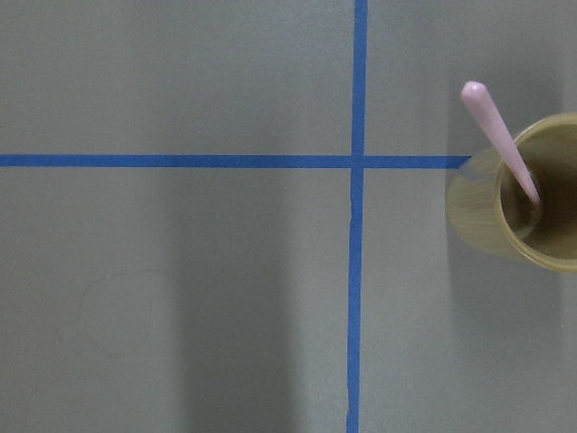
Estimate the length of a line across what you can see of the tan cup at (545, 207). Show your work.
True size ≈ 7.5 cm
Edges: (545, 118), (545, 267)
Apparent size = 267 - 118 = 149 px
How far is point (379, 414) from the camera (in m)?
0.375
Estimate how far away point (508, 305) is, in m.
0.364
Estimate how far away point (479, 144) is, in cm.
36.0
